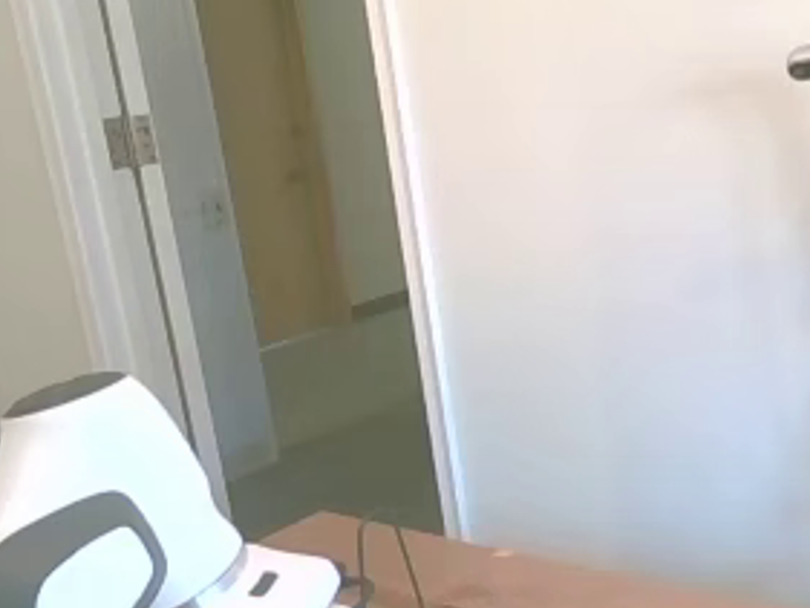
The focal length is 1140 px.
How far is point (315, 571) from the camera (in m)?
0.659
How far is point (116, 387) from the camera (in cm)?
61.3
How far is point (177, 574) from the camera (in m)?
0.628
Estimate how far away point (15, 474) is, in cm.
57.7
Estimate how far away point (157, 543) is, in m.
0.600
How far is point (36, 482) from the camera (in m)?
0.574
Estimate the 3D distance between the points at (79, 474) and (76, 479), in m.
0.003
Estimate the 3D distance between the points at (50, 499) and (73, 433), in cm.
3.8
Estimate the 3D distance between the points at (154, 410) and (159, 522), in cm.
6.2
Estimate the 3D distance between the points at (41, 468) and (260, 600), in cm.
14.1
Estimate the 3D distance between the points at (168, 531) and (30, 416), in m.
0.095
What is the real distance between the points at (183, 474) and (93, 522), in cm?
7.2
